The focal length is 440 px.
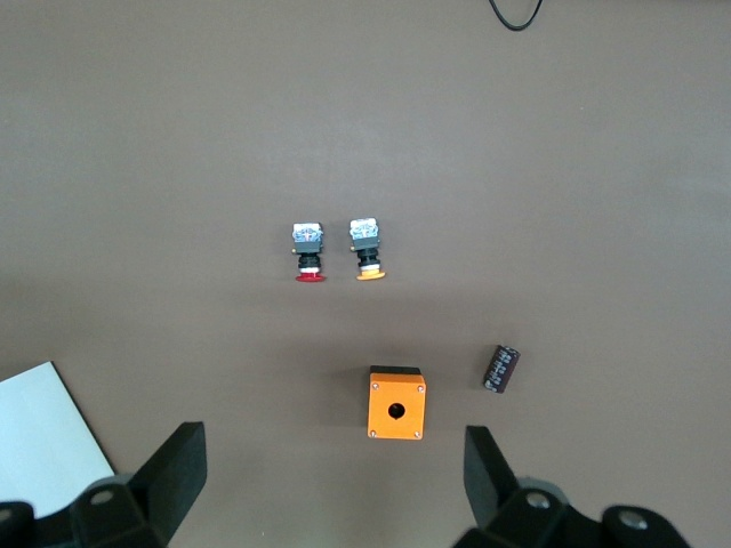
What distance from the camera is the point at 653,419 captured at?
25.46 inches

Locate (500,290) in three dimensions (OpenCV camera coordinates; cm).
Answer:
(18.5, 2.1, 61.8)

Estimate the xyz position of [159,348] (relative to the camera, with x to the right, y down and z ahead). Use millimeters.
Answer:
(-300, 105, 630)

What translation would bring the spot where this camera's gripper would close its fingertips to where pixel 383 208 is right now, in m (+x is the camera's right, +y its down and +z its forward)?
(0.031, -0.151, 0.438)

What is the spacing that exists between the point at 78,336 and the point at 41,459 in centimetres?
16.5

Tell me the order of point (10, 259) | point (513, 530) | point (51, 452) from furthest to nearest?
point (10, 259), point (51, 452), point (513, 530)

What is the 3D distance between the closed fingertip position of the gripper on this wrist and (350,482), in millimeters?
556

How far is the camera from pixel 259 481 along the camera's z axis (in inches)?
25.96

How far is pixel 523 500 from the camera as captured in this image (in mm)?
104

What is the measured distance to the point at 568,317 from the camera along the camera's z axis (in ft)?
2.047

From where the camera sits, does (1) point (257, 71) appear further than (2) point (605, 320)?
No

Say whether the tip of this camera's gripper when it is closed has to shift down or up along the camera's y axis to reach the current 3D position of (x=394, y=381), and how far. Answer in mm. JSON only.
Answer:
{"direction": "down", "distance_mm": 78}

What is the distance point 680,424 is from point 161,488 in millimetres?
758

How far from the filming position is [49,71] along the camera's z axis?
1.894ft

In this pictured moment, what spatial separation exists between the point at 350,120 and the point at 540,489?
1.796 feet

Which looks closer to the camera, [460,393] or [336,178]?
[336,178]

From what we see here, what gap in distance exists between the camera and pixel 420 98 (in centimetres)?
58.2

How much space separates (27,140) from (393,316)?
0.550 m

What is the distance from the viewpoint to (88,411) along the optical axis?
2.109ft

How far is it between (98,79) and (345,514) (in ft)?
2.318

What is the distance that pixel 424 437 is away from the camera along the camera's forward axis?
65.0 cm

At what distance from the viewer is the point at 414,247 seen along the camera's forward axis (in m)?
0.610

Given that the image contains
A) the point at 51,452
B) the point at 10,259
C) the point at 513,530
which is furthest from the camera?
the point at 10,259

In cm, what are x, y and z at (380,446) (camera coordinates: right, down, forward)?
(1.8, 25.3, 65.2)

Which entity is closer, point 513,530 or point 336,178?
point 513,530

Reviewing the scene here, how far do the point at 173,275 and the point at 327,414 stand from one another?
0.296 m

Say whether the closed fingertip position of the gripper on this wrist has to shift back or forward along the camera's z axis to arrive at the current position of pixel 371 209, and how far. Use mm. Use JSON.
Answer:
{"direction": "forward", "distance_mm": 439}
